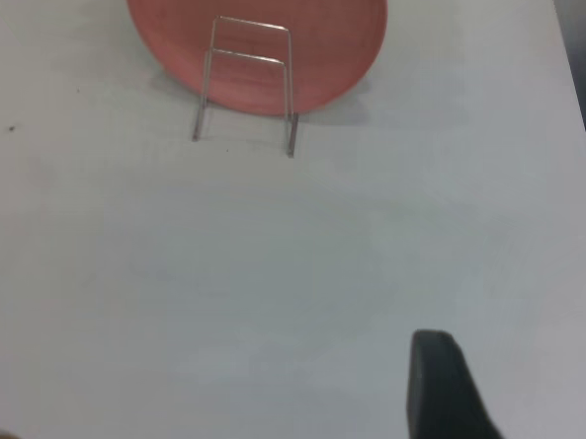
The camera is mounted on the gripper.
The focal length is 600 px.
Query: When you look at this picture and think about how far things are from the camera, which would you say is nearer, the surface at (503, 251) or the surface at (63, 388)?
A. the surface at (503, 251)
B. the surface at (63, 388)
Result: B. the surface at (63, 388)
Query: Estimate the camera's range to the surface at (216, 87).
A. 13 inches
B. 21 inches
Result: B. 21 inches
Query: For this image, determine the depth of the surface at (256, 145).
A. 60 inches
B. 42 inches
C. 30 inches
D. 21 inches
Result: D. 21 inches
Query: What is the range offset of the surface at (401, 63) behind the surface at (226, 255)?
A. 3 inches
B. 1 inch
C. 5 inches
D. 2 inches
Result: C. 5 inches
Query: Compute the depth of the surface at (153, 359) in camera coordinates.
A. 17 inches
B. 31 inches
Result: A. 17 inches
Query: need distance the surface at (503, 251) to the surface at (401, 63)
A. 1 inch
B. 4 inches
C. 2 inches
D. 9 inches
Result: D. 9 inches
